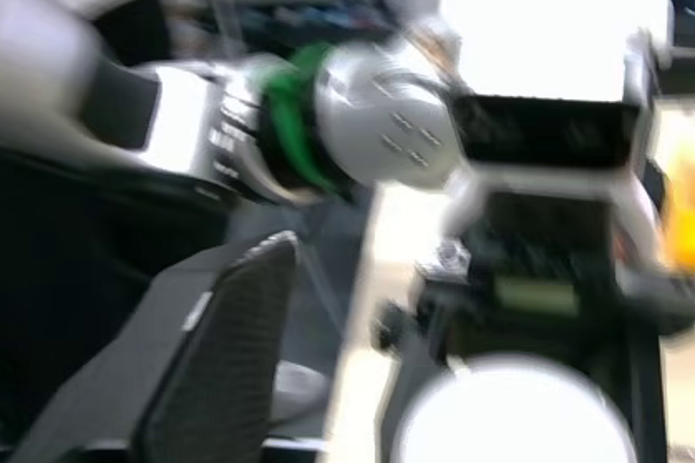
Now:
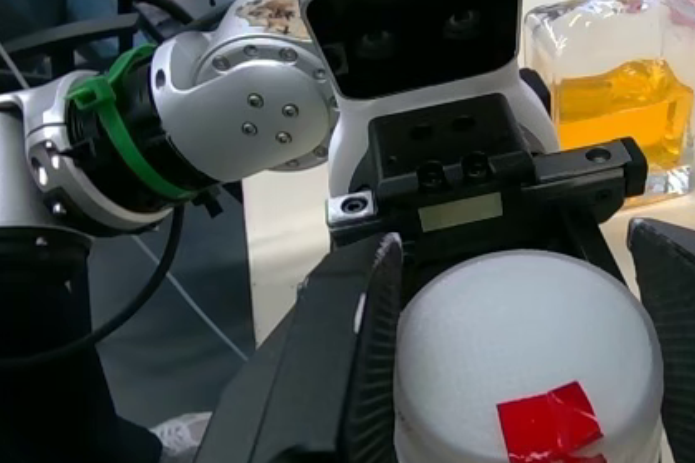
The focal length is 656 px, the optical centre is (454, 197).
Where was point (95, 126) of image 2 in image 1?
[269, 113]
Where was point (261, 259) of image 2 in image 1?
[376, 256]
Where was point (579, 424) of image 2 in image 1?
moved
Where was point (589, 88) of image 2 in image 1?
out of view
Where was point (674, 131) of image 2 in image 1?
out of view
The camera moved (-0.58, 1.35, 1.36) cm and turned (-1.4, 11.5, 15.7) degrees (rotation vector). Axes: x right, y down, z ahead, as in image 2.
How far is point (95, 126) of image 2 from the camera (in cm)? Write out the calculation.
In image 1: (269, 113)
Lens distortion: small
Without the rotation = (269, 113) rotated by (1.4, -11.5, -15.7) degrees = (97, 166)
Disparity in y = 166 - 126 = 40 px
Pixels from centre = 166 - 197 = -31 px
Depth = (focal length · move down - pixels from centre · move ahead) / disparity = (656 · 1.35 - (-31) · 1.36) / 40 = (885.6 - (-42.16)) / 40 = 927.76 / 40 = 23.2 cm
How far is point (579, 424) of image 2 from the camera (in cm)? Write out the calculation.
In image 1: it moved, so can't triangulate
Depth ≈ 7.9 cm
